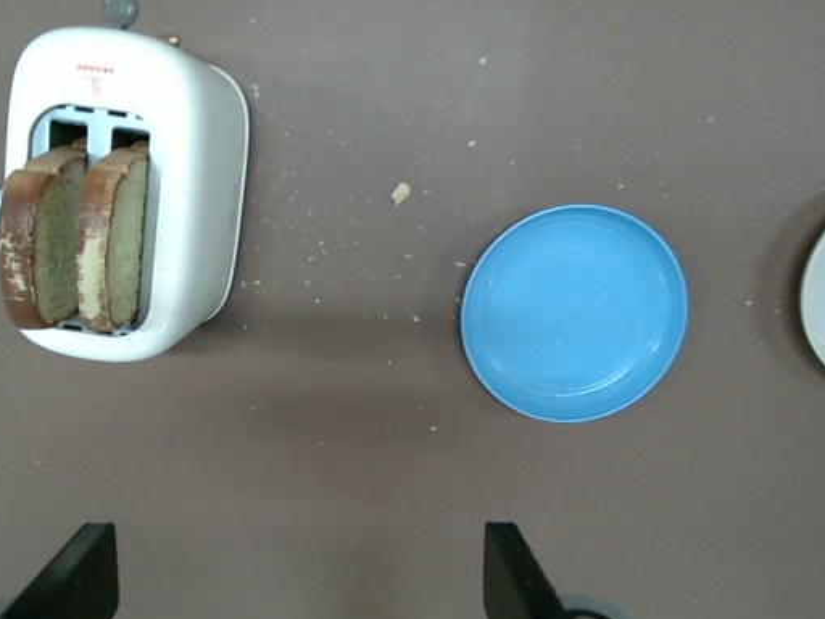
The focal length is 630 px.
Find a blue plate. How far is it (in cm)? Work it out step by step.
Pixel: (574, 302)
Opposite edges: (463, 313), (685, 313)
Apparent span = 685 - 463 = 222 px
Actual span: about 19.6 cm
Distance = focal length * actual span / apparent span = 630 * 19.6 / 222 = 55.6 cm
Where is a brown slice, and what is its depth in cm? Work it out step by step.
Pixel: (41, 192)
Opposite edges: (33, 327), (45, 153)
Apparent span = sqrt((45 - 33)^2 + (327 - 153)^2) = 174 px
Actual span: about 10.5 cm
Distance = focal length * actual span / apparent span = 630 * 10.5 / 174 = 38.0 cm
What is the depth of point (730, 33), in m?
0.518
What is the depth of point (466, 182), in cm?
55.4
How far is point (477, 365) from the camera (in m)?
0.568
